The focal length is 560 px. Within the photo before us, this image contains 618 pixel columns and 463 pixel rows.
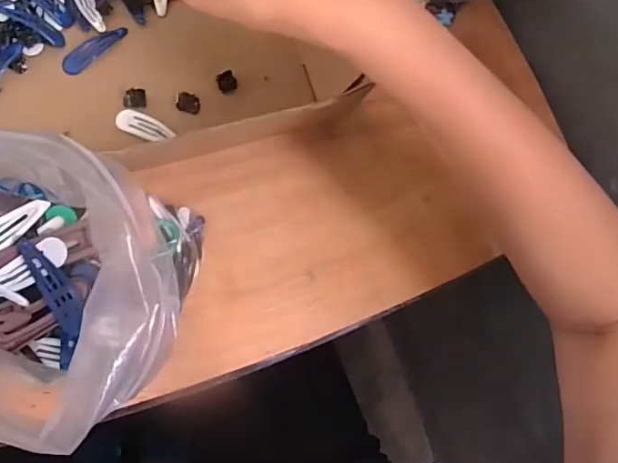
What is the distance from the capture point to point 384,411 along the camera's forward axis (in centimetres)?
81.9

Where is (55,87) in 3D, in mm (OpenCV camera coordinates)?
(-146, -83, 294)

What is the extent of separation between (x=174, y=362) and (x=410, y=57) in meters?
0.20

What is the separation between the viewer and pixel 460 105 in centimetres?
21.1

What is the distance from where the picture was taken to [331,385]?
1.483ft

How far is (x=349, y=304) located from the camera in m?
0.33

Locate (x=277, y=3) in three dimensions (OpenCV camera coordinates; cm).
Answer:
(-1.0, -8.7, 20.2)

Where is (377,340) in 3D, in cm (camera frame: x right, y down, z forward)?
(11.1, 17.1, 87.5)

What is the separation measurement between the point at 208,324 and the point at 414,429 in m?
0.64

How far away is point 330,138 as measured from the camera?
0.34 metres

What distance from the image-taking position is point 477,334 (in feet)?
2.10

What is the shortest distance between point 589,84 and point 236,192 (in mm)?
278

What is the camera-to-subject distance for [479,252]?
35.3cm

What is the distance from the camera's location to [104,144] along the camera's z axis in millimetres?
296

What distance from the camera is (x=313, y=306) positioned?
31.9 centimetres
